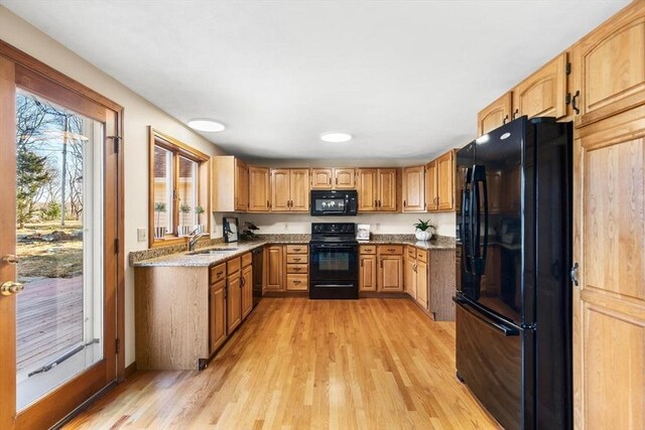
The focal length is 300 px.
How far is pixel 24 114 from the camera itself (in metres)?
1.62

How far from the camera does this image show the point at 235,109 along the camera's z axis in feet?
8.94

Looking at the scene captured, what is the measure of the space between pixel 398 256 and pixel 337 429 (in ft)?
10.1

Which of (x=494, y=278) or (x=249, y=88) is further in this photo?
(x=249, y=88)

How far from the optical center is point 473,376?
6.63 feet

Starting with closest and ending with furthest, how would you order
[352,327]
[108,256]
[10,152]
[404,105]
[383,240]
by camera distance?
[10,152], [108,256], [404,105], [352,327], [383,240]

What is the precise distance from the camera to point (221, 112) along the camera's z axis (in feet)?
9.23

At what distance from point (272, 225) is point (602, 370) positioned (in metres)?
4.44

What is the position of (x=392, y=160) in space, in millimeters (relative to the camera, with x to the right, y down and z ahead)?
(1196, -930, 5086)

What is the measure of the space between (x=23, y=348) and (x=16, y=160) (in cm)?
102

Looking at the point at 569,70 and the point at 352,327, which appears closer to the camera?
the point at 569,70

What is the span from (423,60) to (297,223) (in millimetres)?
3648

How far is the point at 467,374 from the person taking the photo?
6.92 ft

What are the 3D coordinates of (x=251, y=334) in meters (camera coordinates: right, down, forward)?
(-0.75, 1.27, 3.15)

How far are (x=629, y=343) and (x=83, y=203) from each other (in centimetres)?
309

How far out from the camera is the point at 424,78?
213 cm

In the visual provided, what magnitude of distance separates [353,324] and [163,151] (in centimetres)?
282

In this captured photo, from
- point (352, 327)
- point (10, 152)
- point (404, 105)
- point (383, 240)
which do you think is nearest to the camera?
point (10, 152)

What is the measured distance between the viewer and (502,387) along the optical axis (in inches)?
67.4

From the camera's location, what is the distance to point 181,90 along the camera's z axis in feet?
7.66

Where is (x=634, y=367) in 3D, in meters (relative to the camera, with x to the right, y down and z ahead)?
(1.32, 0.64, 1.26)

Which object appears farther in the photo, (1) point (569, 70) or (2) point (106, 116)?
(2) point (106, 116)

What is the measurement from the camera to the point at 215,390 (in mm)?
2131
